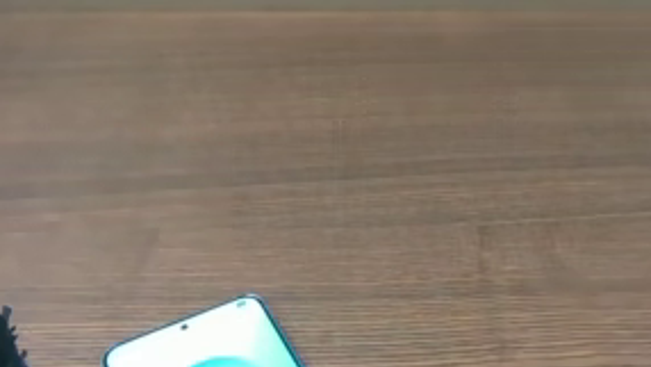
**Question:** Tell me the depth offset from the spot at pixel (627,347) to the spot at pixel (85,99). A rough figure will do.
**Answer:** 0.18 metres

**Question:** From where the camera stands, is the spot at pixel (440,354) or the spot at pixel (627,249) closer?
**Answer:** the spot at pixel (440,354)

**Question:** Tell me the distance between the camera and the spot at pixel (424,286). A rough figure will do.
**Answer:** 0.35 metres

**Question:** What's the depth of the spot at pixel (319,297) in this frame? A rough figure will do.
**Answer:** 0.35 metres

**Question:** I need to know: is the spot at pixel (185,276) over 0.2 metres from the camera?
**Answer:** yep

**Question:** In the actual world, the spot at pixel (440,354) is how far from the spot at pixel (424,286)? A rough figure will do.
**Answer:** 0.04 metres

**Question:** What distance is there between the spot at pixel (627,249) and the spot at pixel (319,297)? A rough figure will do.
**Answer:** 0.16 metres

